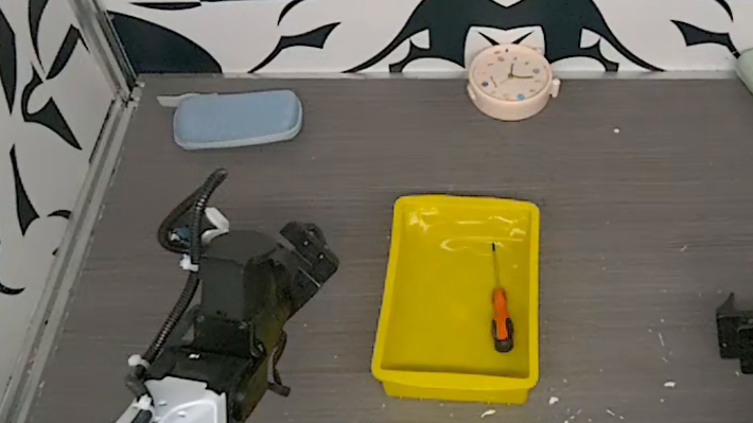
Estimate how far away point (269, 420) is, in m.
0.90
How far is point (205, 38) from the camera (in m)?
1.23
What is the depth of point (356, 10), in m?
1.18
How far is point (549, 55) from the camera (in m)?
1.25
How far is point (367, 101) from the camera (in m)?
1.21
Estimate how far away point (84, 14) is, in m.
1.16
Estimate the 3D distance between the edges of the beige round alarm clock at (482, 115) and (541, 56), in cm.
13.5
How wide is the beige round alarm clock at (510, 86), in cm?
13.2
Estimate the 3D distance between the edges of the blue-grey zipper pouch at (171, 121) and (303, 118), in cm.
19.0
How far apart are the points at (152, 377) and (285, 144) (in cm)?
55.8
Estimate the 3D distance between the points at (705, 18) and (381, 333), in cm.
67.9
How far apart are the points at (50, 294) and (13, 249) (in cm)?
10.8
